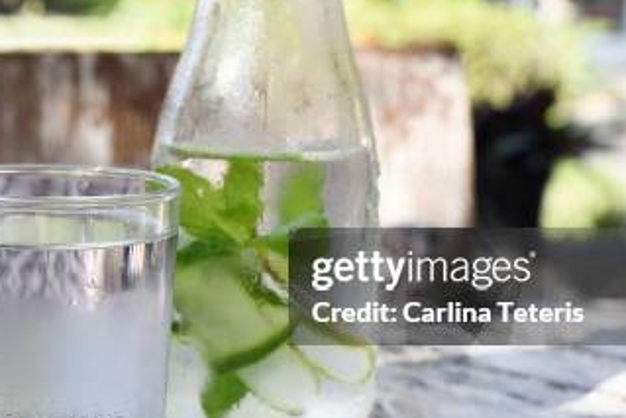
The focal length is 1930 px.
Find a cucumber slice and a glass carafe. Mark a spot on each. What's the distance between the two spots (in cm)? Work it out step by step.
Cucumber slice: at (226, 313), depth ≈ 60.1 cm
Glass carafe: at (265, 142), depth ≈ 62.0 cm
Gap across the image ≈ 5.5 cm
Depth gap = 62.0 - 60.1 = 1.9 cm
Distance = √(gap across the image² + depth gap²) = √(5.5² + 1.9²) = 5.8 cm
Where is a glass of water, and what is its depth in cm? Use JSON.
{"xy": [46, 342], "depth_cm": 54.3}
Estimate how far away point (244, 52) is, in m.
0.629
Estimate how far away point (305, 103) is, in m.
0.627
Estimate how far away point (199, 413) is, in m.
0.616
